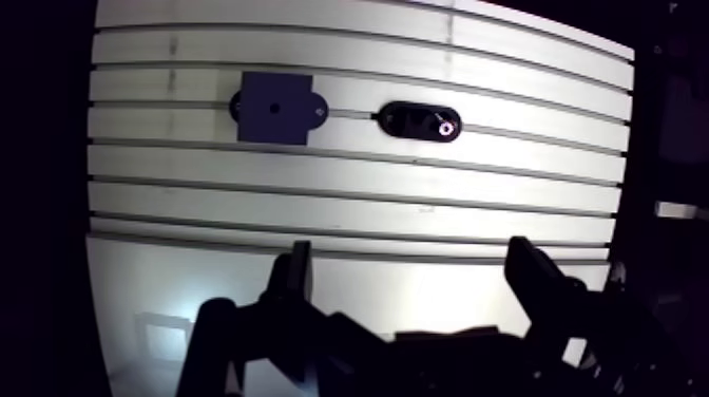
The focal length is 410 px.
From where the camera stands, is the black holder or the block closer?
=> the block
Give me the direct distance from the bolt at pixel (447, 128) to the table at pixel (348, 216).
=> 17 cm
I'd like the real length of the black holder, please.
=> 12 cm
